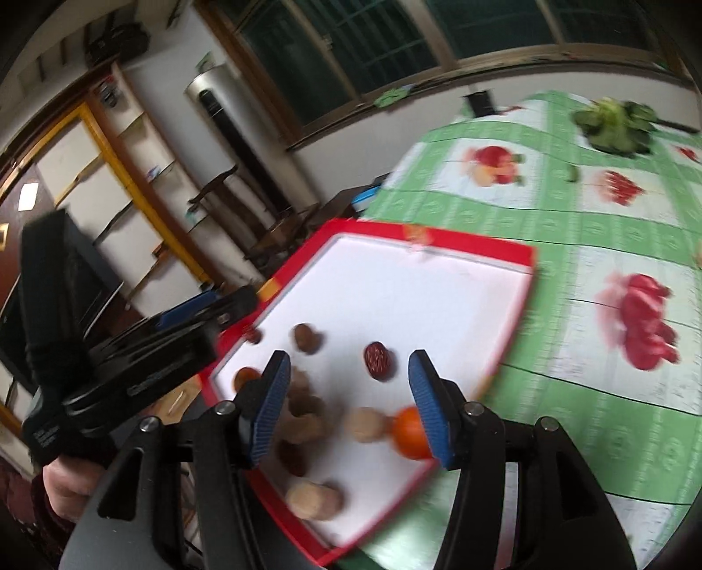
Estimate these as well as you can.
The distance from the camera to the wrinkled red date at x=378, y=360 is eighteen centimetres.
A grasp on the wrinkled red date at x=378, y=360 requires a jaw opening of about two centimetres.
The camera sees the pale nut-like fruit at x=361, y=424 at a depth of fifteen centimetres.
